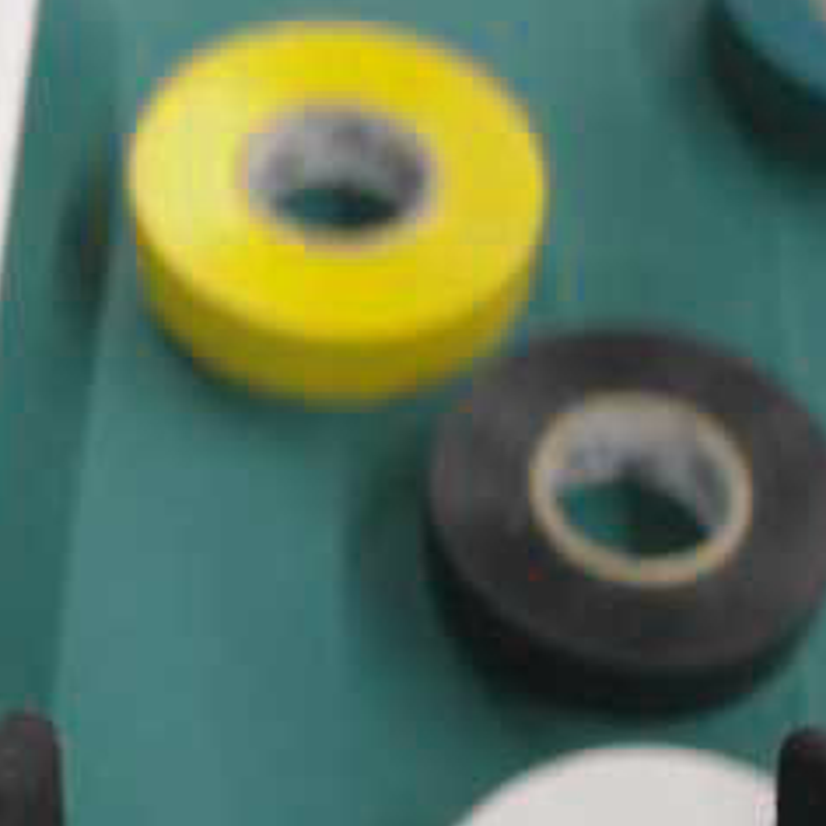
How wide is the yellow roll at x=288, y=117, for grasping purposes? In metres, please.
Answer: I'd put it at 0.073 m.
